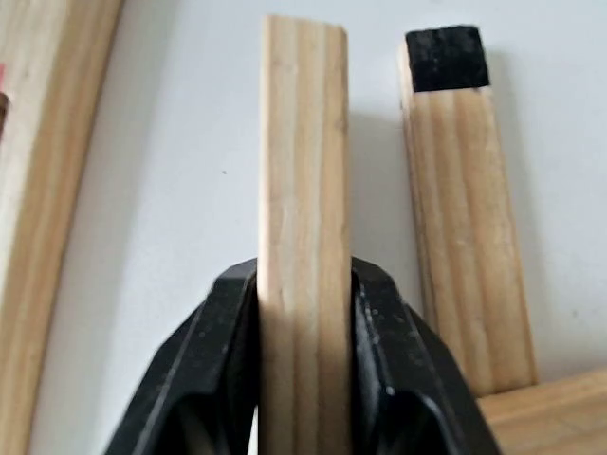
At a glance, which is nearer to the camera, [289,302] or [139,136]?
[289,302]

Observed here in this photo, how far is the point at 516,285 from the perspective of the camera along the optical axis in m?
0.095

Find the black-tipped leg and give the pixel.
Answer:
(464, 236)

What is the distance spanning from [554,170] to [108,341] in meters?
0.180

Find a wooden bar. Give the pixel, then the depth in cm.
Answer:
[304,191], 7.1 cm

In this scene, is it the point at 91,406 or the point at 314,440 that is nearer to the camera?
the point at 314,440

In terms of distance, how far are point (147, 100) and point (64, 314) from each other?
0.305 ft

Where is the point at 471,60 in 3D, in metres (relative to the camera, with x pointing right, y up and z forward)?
(0.061, 0.067, 0.104)

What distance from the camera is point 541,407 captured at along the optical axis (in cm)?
8.7

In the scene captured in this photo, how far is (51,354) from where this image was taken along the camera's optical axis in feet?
0.366

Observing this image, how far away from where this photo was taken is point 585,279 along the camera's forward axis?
0.100 meters

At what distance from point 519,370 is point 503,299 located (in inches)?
0.89

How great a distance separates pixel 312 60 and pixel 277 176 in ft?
0.111

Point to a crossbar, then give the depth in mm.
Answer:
(532, 418), 86 mm

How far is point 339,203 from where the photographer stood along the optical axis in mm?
71

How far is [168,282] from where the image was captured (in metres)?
0.111

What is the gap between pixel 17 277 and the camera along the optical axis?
10.6 centimetres

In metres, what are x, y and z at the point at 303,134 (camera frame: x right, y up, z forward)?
(0.000, 0.028, 0.074)

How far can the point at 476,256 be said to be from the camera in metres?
0.097
